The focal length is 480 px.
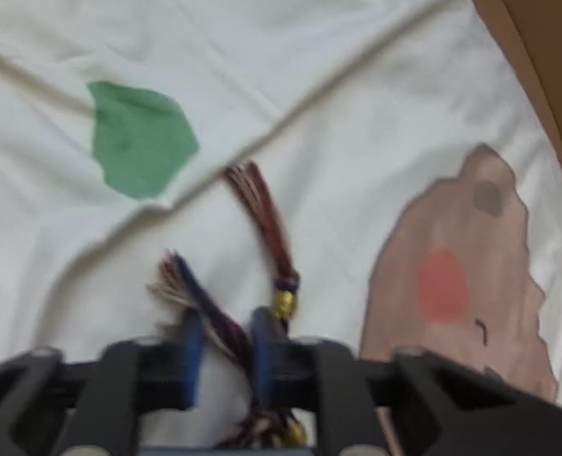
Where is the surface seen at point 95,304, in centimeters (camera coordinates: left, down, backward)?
(6.1, 2.6, -14.8)

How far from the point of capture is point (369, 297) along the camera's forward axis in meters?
0.211

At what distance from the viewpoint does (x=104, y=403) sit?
7.2 centimetres

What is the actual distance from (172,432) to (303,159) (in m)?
0.123

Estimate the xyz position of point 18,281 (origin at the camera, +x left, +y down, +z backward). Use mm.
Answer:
(82, 18, -132)

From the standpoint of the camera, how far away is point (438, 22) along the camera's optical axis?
28.4 cm

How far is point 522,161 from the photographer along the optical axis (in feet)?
1.036

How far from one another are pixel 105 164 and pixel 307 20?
0.121 meters

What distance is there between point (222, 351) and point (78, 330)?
0.170 feet

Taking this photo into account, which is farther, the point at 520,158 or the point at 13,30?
the point at 520,158

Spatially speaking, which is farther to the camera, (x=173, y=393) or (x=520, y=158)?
(x=520, y=158)

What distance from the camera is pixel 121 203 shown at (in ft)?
0.501

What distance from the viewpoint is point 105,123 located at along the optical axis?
0.511 ft

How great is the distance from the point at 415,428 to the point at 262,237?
0.117 metres

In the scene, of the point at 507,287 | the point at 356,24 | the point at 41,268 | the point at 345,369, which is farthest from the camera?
the point at 507,287

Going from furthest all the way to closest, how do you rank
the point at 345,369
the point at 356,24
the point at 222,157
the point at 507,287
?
the point at 507,287 > the point at 356,24 > the point at 222,157 > the point at 345,369

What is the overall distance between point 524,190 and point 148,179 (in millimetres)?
269

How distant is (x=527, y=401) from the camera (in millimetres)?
72

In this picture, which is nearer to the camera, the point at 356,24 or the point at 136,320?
the point at 136,320

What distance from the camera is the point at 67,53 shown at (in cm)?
15.1

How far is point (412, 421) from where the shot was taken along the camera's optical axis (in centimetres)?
8.1

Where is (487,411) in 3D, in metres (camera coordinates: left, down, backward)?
(-0.036, 0.031, -0.070)

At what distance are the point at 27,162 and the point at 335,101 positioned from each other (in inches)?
5.54
